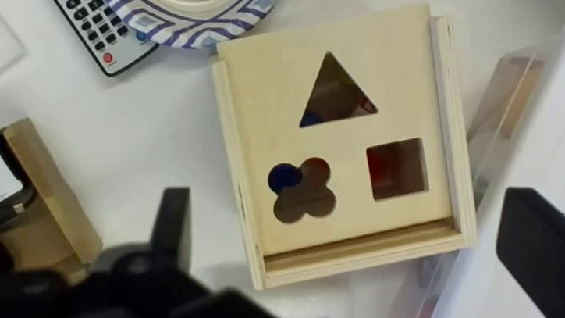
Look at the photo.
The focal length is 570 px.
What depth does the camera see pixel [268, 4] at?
41.4 centimeters
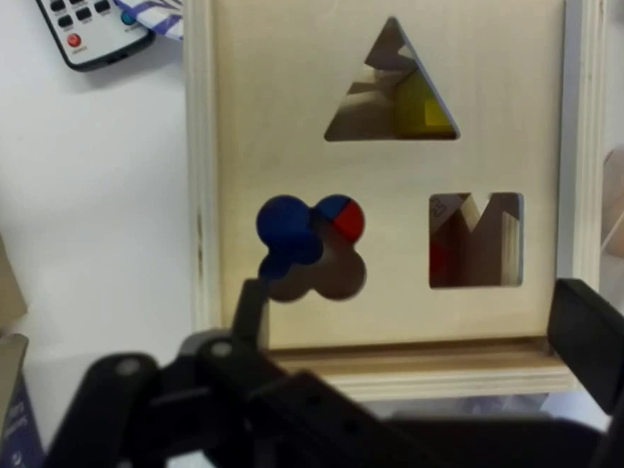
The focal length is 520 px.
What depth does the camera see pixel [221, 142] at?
17.0 centimeters
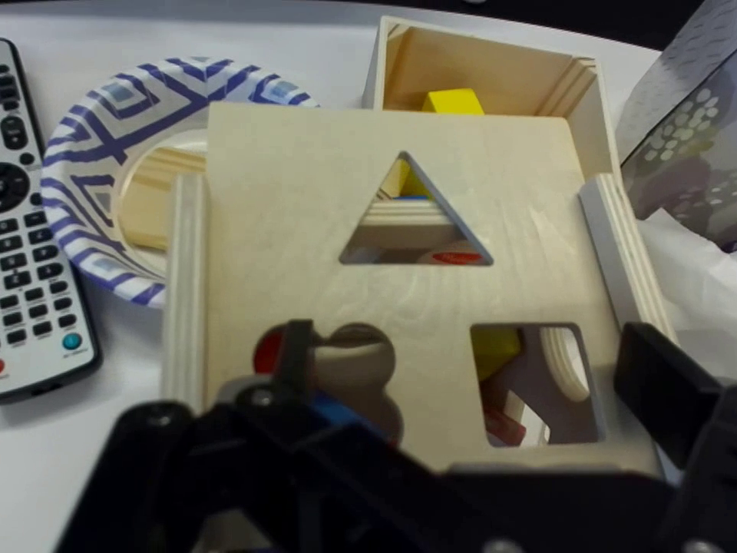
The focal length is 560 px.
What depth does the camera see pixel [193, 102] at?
28.6 centimeters
